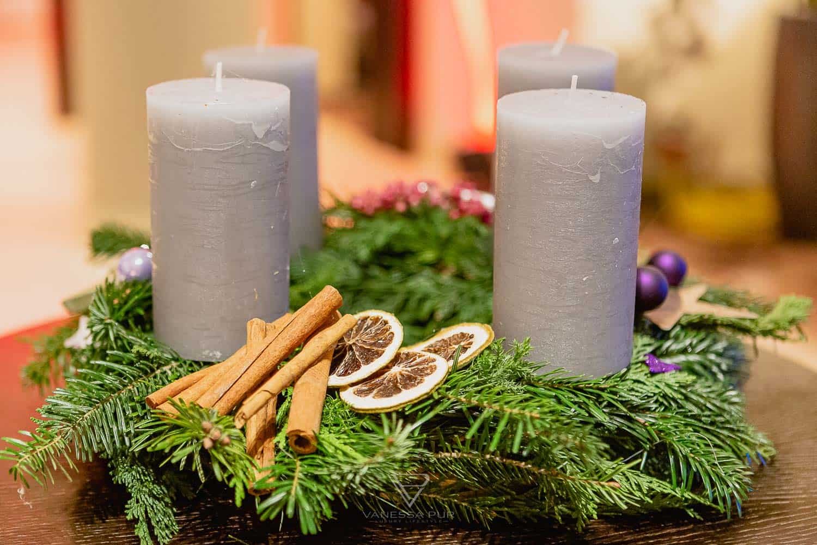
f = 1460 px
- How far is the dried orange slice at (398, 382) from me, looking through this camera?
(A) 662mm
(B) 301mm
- (A) 662mm
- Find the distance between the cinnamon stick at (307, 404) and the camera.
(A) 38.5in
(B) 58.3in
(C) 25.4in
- (C) 25.4in
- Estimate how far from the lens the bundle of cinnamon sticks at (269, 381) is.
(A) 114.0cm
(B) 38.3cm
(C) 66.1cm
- (C) 66.1cm
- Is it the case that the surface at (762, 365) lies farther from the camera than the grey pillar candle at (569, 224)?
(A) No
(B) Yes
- (B) Yes
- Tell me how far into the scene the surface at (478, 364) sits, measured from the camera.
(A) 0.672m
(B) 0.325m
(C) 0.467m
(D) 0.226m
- (A) 0.672m
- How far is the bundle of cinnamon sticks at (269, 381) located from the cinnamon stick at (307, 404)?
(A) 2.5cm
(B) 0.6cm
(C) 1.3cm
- (A) 2.5cm
